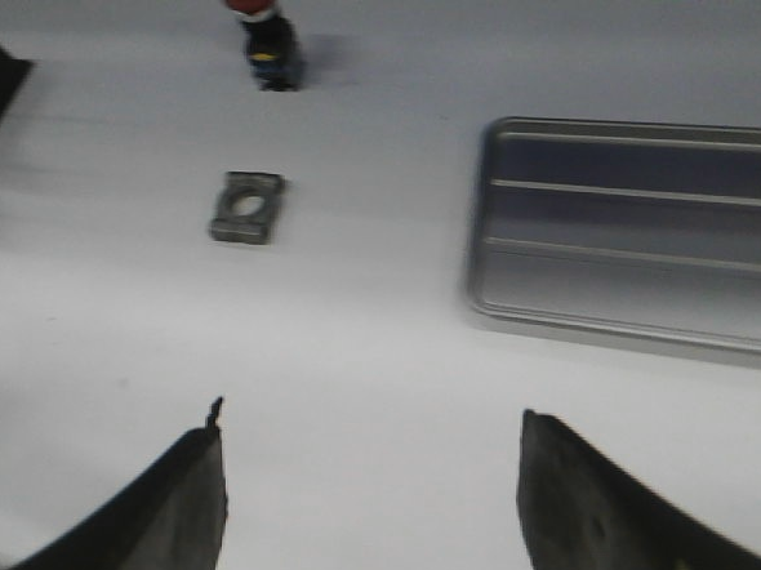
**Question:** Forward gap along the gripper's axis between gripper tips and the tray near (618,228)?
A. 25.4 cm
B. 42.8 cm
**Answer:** A. 25.4 cm

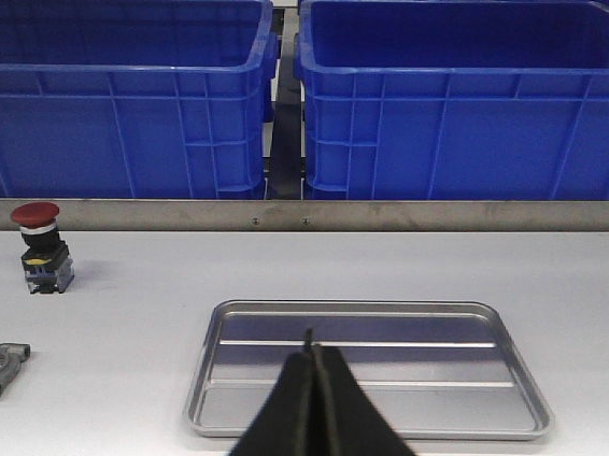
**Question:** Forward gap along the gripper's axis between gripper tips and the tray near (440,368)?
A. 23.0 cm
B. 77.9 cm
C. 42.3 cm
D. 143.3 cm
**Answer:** A. 23.0 cm

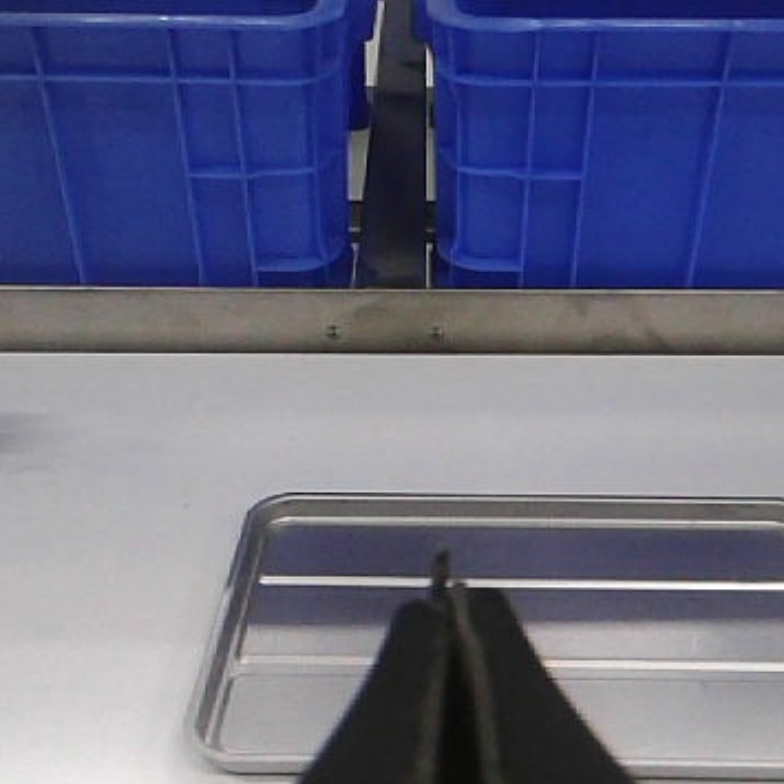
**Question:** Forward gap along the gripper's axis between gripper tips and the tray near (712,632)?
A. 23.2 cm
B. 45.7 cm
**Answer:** A. 23.2 cm

